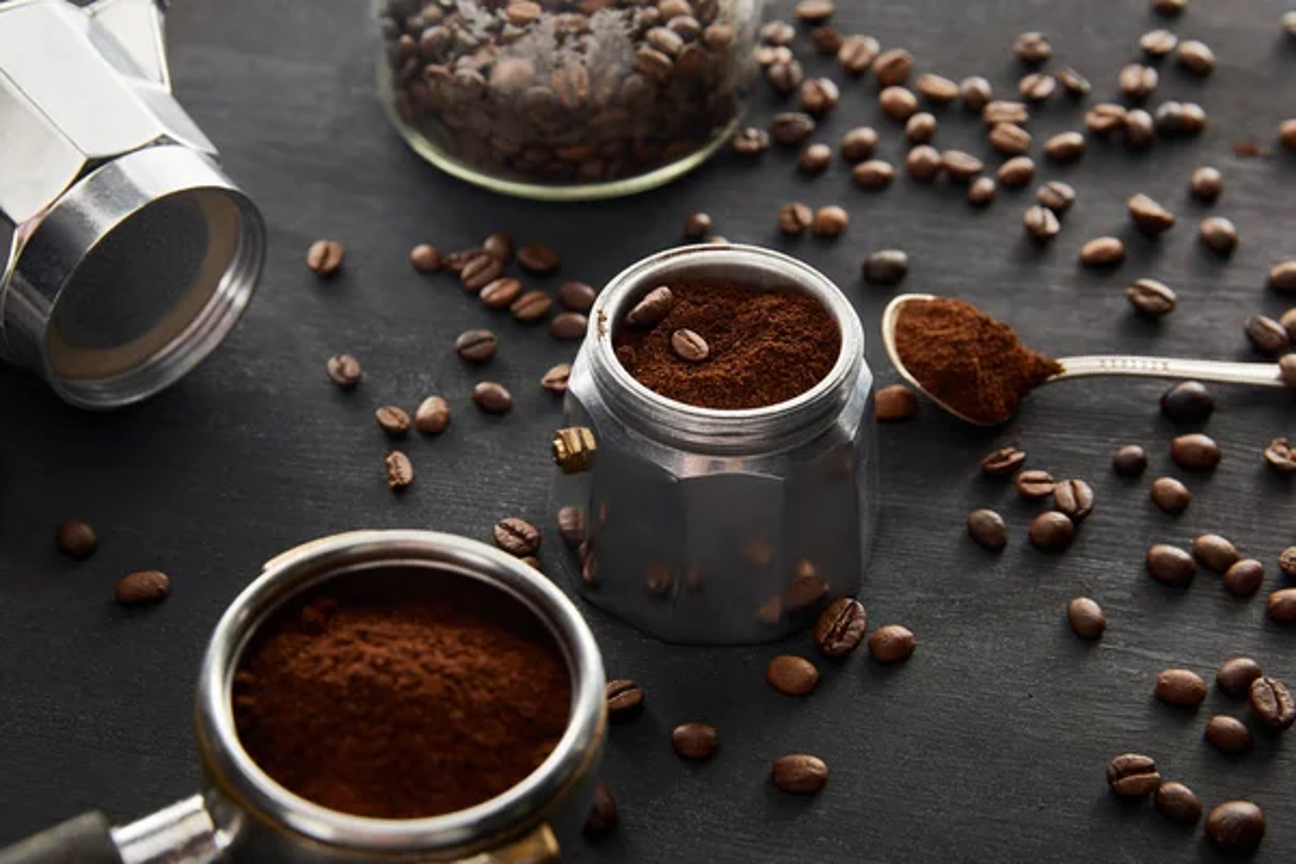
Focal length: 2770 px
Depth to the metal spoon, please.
26 inches.

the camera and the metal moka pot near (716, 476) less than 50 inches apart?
Yes.

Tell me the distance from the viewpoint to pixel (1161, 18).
30 inches.

